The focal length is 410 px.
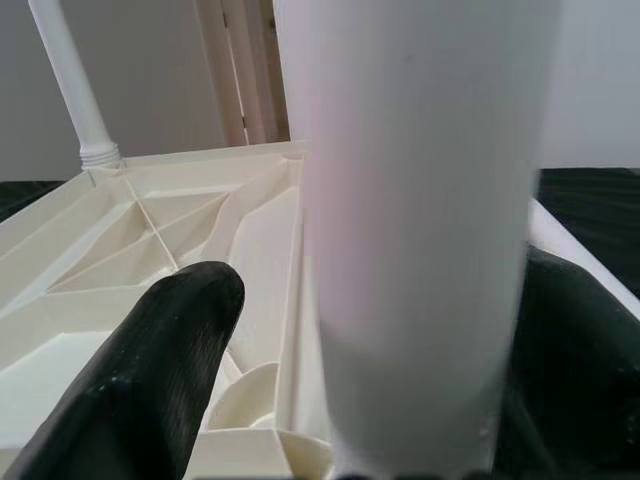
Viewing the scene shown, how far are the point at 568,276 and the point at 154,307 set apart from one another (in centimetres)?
7.1

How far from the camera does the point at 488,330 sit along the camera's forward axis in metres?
0.061

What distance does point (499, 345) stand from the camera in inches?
2.53

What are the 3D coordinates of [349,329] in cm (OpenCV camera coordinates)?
(0.4, 1.4, 6.2)

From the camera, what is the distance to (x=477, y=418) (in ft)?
0.221

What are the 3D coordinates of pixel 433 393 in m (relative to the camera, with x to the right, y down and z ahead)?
(0.018, 0.025, 0.063)

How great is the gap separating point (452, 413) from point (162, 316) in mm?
51

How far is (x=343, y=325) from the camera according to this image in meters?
0.062

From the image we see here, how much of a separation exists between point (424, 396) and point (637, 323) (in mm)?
33

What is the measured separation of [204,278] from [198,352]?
0.017 m

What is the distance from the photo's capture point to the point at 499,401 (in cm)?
6.9

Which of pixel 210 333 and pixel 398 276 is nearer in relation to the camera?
pixel 398 276

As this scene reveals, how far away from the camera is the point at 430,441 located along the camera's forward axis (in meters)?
0.069

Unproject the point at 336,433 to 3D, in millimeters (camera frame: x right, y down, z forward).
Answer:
(3, 36, 74)

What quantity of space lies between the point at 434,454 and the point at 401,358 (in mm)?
24

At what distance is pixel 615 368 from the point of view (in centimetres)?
5.6

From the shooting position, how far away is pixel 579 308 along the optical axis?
0.206 feet

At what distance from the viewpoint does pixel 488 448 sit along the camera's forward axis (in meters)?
0.070
